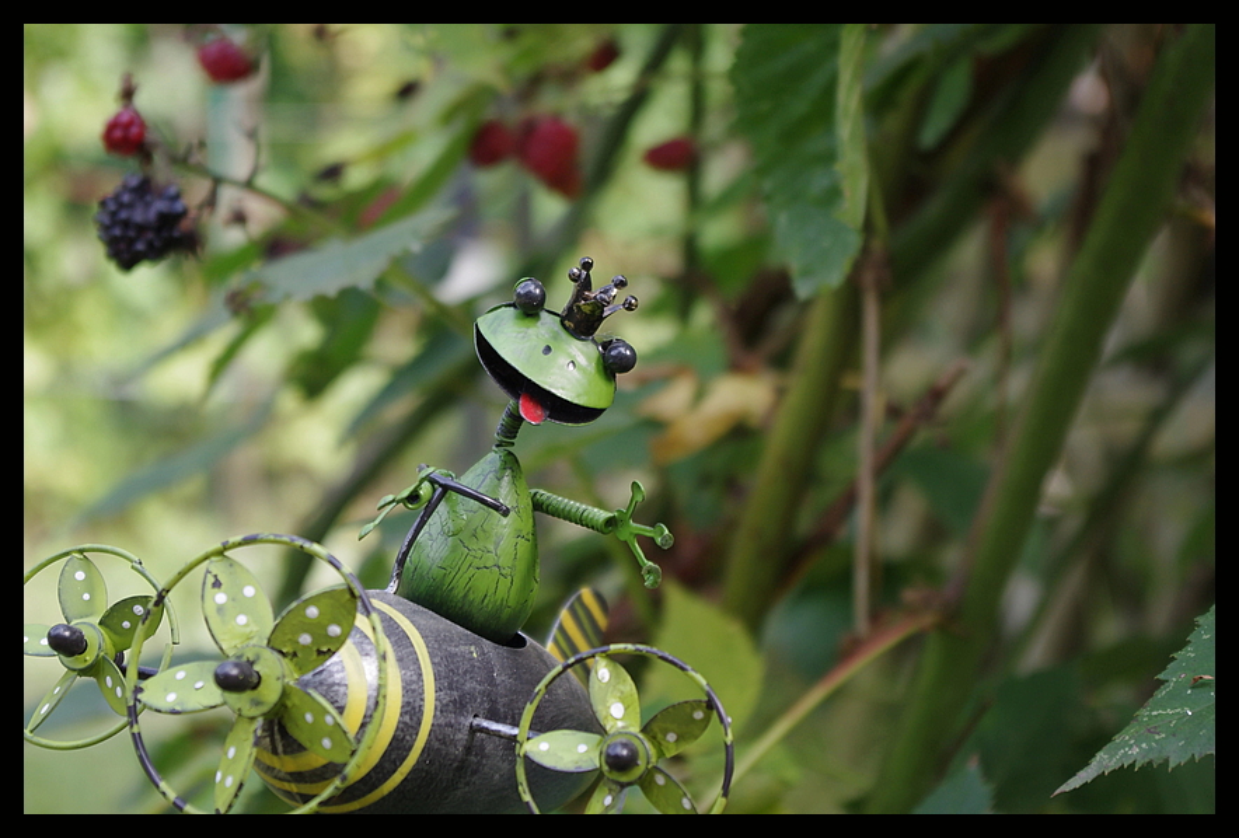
Q: need width of the blackberry at [142, 222]
A: 1.9 centimeters
Q: From the camera, how far is the blackberry at [142, 222]?
A: 27.5 centimeters
